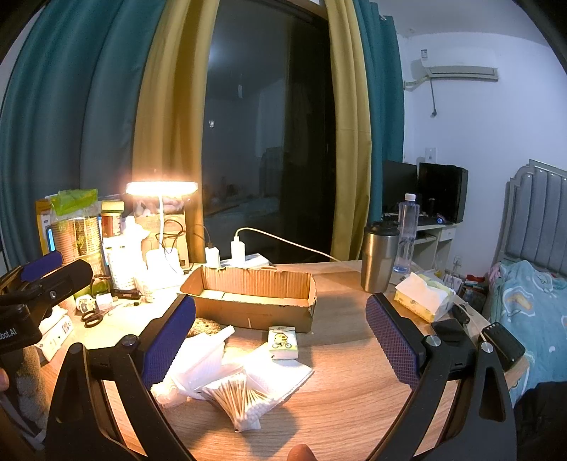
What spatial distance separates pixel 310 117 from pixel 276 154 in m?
0.316

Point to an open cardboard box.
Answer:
(255,298)

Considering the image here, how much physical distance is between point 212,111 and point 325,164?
66.8cm

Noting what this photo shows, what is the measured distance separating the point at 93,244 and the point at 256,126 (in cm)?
91.3

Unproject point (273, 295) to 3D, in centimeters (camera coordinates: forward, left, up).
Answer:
(48.0, 1.5, -14.3)

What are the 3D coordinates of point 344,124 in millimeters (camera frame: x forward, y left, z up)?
(935, -315, 521)

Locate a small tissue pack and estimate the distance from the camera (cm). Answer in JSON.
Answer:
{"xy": [282, 342], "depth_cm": 31.3}

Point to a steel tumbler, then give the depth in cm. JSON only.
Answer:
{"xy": [379, 259], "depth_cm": 45.5}

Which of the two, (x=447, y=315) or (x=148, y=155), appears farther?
(x=148, y=155)

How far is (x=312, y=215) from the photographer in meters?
1.203

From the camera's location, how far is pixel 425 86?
1459 mm

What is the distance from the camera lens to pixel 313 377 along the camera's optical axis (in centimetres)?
26.9

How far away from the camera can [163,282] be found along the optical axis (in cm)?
49.9

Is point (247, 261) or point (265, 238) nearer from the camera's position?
point (247, 261)

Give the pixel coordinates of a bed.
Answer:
[532,301]

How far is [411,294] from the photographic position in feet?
1.276

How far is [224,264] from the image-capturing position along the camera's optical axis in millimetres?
591

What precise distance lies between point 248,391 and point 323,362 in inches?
5.36

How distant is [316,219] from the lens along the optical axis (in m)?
1.202

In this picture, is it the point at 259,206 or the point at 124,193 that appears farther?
the point at 259,206

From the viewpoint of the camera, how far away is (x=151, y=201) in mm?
569
